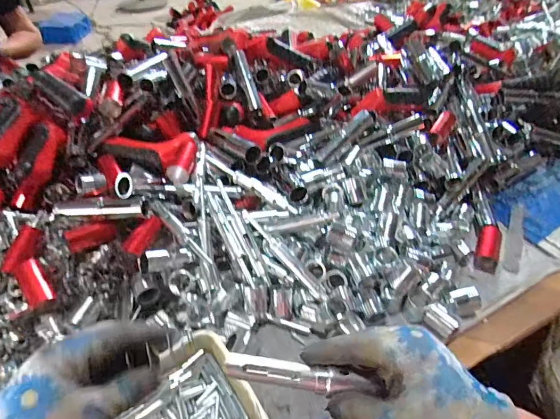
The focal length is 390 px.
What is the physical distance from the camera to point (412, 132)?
26.49 inches

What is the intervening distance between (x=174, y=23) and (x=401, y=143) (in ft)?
6.39

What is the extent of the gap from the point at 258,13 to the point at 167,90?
103.0 centimetres

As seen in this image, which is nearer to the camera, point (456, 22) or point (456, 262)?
point (456, 262)

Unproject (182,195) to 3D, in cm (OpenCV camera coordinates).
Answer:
(-13.2, -1.9, 53.6)

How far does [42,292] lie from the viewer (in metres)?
0.46

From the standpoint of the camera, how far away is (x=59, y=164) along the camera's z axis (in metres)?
0.58

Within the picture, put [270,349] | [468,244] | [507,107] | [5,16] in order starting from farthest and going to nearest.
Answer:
[5,16], [507,107], [468,244], [270,349]

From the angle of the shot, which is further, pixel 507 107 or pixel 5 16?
pixel 5 16

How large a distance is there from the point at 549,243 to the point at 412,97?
1.068ft

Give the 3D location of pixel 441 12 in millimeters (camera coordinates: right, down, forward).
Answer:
(479, -587, 1173)

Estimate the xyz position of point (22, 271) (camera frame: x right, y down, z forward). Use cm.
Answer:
(-31.0, 7.4, 47.3)

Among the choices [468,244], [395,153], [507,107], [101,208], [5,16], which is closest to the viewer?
[101,208]

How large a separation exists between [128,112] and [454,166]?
20.27 inches

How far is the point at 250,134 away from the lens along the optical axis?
67.5cm

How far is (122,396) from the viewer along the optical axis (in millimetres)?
264

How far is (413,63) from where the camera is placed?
748mm

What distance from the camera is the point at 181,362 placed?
0.43 m

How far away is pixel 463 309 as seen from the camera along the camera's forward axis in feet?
1.61

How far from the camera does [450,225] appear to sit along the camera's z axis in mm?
518

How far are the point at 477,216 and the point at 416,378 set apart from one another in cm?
39.5

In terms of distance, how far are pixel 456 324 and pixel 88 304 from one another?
422 millimetres

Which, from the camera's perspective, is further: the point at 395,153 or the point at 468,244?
the point at 395,153
